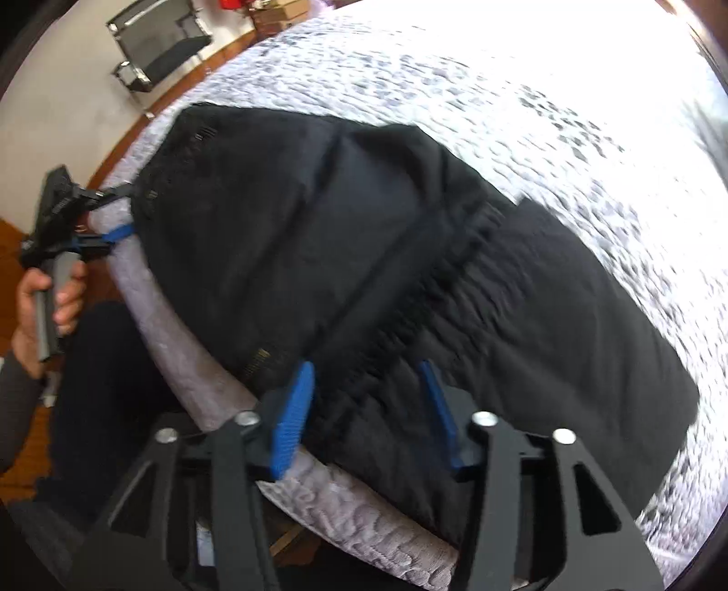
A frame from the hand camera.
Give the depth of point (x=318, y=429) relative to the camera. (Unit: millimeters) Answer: 161 millimeters
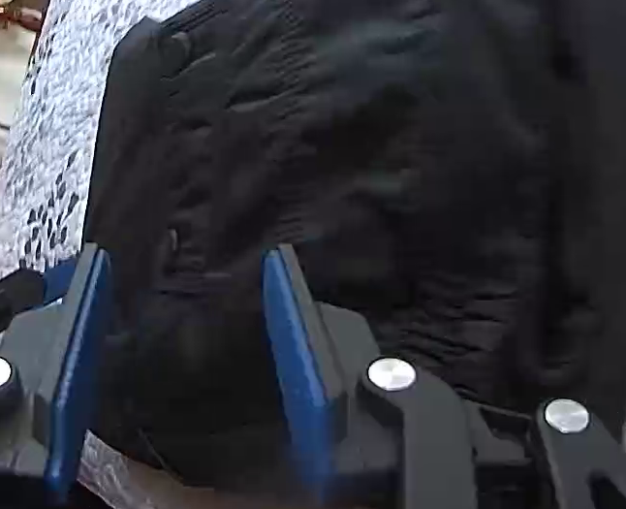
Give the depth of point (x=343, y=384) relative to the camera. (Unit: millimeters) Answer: 85 millimeters
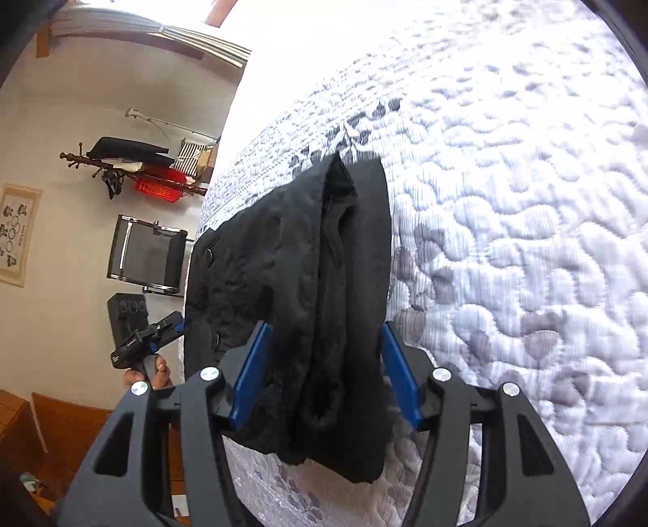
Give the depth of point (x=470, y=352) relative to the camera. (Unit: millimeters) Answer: 111 millimeters
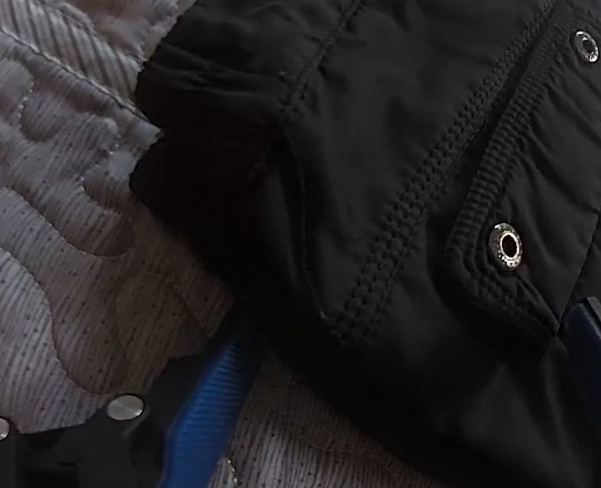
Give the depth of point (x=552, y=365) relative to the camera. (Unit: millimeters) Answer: 115 millimeters
